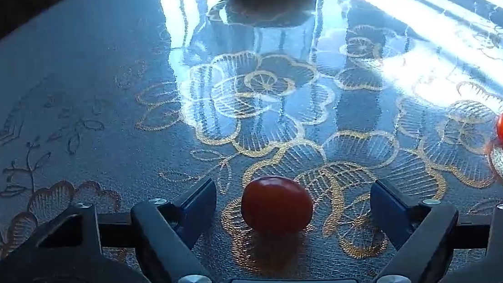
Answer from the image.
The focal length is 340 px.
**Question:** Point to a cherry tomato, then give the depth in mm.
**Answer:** (277, 204), 134 mm

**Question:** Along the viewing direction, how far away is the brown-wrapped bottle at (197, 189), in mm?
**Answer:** Not found.

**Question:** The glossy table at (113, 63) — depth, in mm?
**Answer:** 266 mm.

